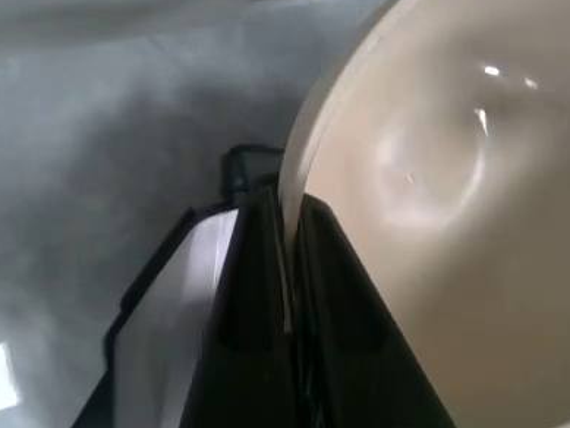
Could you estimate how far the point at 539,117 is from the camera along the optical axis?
0.534ft

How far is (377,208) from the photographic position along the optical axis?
0.522ft

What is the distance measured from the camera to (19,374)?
24.14 inches

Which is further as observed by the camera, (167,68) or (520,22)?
(167,68)

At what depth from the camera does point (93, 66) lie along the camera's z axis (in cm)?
55.8

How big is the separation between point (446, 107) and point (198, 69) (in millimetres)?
483

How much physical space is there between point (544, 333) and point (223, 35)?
1.728 ft

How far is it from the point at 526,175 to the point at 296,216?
103 millimetres

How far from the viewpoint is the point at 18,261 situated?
579 mm

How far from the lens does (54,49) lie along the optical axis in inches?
21.02

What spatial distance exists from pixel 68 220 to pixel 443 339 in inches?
21.23

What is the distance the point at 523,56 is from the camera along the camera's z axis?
0.151 metres

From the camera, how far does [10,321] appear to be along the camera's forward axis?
591 mm

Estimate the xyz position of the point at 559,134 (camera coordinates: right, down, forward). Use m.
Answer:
(0.089, -0.026, 0.163)

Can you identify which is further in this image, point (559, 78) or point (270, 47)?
point (270, 47)

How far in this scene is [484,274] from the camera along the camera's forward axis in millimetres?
167

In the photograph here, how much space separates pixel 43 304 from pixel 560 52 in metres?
0.623

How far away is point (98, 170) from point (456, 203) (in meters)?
0.511

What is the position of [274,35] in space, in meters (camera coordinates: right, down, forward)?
(-0.014, -0.222, 0.602)

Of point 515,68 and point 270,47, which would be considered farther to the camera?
point 270,47

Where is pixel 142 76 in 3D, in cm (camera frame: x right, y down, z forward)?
(-17.4, -16.7, 57.5)
